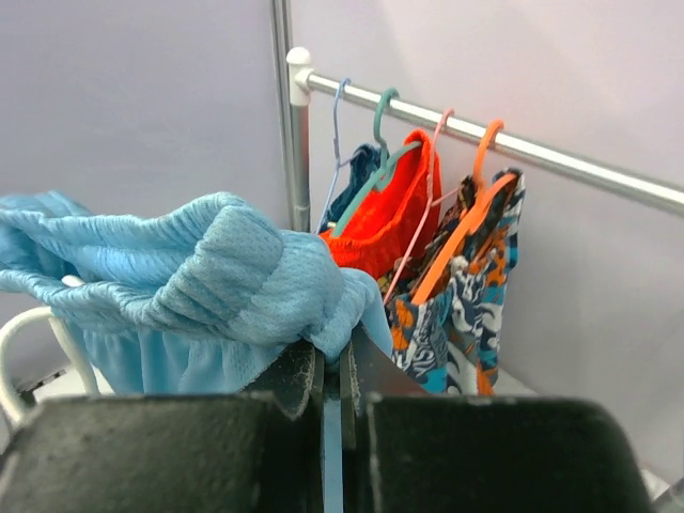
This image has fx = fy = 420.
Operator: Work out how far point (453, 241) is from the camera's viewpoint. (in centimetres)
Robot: Roughly 39.1 cm.
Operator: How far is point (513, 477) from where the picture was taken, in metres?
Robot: Roughly 0.031 m.
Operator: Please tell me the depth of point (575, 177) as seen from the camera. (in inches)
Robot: Roughly 14.7 in.
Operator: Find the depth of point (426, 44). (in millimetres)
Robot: Roughly 625 mm.
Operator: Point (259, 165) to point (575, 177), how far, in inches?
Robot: Roughly 30.4 in.
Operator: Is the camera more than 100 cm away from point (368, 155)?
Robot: No.
